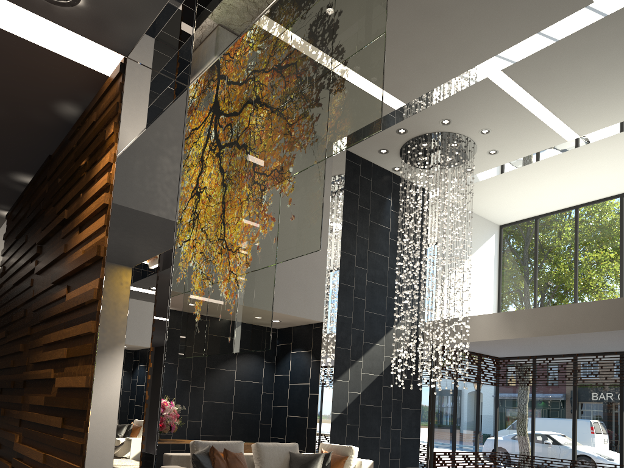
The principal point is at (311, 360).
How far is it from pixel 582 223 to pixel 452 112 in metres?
4.62

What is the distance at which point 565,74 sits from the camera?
274 inches

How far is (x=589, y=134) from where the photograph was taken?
328 inches

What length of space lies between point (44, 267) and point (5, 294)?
4.57 feet

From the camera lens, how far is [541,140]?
8598 millimetres

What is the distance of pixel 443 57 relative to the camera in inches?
267

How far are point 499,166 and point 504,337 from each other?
3126 millimetres

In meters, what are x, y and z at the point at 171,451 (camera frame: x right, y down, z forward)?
(-2.23, 1.45, 8.34)

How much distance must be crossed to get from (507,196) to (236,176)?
840 centimetres

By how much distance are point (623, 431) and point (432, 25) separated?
306 inches

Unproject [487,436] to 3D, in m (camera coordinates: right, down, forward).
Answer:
(3.91, 1.70, 11.68)

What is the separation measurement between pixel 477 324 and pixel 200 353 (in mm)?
7003

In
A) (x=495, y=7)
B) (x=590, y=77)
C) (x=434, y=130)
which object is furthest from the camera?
(x=434, y=130)

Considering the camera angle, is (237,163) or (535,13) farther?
(535,13)

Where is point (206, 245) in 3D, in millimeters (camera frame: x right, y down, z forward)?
(-853, -932, 4262)

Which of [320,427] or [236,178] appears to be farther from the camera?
[320,427]

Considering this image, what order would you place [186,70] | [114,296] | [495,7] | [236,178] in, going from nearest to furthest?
[114,296] → [186,70] → [236,178] → [495,7]

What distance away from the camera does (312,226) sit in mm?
3186

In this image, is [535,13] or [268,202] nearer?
[268,202]

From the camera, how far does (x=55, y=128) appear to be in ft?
9.91

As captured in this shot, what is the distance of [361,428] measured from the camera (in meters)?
9.22

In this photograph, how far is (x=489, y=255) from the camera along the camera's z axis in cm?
1204

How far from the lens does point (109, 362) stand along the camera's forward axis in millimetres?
2255
